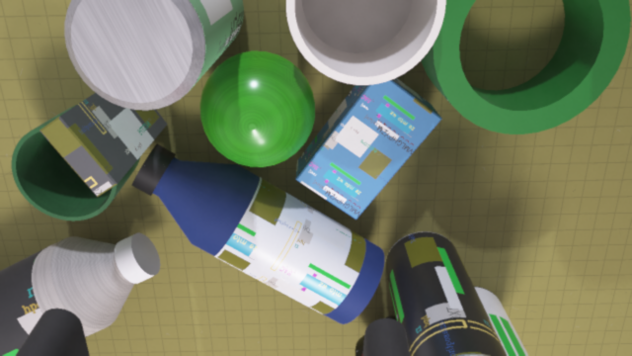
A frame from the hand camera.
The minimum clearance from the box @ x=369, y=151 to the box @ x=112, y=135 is 88 mm.
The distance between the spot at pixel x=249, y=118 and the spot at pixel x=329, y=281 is 116 mm.
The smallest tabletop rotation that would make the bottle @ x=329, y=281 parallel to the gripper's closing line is 32°.
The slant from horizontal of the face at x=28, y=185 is 89°.
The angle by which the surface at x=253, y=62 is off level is 66°.
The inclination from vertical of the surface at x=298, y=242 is 55°.
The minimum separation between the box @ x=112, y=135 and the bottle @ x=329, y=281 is 4 mm.
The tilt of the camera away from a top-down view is 23°.
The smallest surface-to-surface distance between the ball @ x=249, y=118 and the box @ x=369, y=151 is 10 mm.
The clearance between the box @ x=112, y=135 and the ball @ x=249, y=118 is 33 mm.
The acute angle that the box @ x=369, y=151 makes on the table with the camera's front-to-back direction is 37°.
